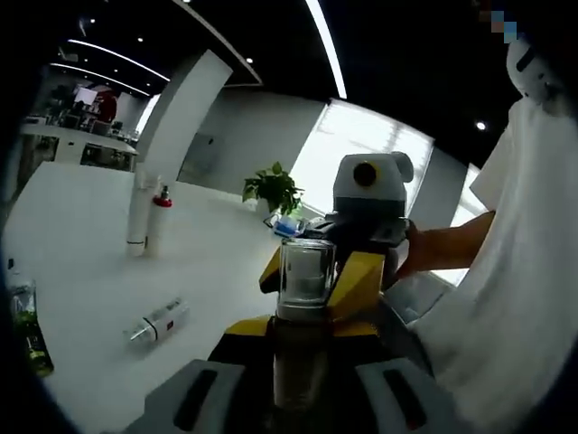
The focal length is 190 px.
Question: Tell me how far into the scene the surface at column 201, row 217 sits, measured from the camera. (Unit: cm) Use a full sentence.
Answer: The distance between the lens and the surface at column 201, row 217 is 69.0 cm.

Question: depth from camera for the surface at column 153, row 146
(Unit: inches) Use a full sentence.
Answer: The depth of the surface at column 153, row 146 is 73.4 in.

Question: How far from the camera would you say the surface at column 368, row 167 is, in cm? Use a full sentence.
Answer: In this image, the depth of the surface at column 368, row 167 is roughly 16.6 cm.

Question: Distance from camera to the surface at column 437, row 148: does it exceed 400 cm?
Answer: No.

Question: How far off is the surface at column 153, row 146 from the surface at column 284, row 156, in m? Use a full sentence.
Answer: The distance of the surface at column 284, row 156 from the surface at column 153, row 146 is about 1.937 m.

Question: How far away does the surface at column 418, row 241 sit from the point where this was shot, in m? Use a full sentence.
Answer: The depth of the surface at column 418, row 241 is 0.211 m.

